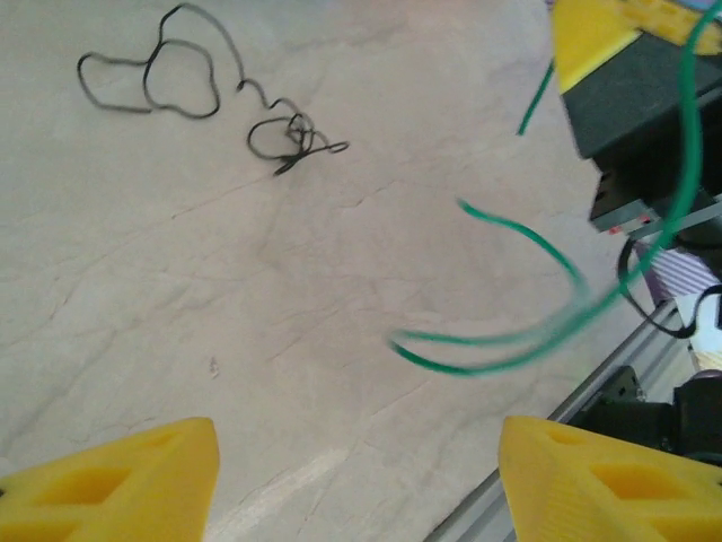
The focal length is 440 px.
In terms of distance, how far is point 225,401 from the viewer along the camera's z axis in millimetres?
242

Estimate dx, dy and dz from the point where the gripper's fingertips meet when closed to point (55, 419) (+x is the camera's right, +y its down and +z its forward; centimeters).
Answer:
(-13.5, 3.1, 10.4)

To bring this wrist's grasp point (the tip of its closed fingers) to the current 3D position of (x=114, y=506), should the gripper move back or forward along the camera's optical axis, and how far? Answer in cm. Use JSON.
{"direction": "back", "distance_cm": 3.3}

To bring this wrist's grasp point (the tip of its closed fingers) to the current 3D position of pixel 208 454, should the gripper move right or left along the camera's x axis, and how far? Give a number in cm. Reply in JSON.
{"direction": "left", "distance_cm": 3.0}

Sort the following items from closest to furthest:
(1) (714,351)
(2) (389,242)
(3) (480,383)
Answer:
(2) (389,242) < (3) (480,383) < (1) (714,351)

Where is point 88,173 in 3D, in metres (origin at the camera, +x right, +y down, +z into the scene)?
(-0.137, -0.051, 0.226)

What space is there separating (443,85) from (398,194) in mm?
144

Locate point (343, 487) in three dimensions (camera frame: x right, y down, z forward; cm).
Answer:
(-0.7, 13.2, 27.2)

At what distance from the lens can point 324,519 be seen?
26.0cm

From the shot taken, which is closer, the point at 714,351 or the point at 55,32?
the point at 55,32

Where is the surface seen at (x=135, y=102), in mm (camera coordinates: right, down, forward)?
(-123, -96, 247)

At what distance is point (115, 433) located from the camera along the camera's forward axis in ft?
0.69

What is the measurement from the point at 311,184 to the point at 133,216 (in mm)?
118

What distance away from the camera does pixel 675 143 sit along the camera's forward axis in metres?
0.19

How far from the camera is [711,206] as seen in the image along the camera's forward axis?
168mm

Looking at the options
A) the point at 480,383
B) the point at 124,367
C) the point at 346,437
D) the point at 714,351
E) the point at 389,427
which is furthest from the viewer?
the point at 714,351

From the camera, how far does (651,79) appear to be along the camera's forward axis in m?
0.17

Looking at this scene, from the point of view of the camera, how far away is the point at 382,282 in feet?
1.07

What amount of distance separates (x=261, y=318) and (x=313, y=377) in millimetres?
49

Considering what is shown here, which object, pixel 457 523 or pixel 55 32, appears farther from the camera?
pixel 457 523

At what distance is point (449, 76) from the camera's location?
1.417 ft

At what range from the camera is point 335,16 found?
1.167 ft

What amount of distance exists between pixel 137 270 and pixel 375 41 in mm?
279

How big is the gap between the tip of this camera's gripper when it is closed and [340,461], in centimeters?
19.9

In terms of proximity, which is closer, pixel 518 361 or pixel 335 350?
pixel 335 350

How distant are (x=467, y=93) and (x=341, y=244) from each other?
0.792 ft

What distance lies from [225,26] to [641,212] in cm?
27.1
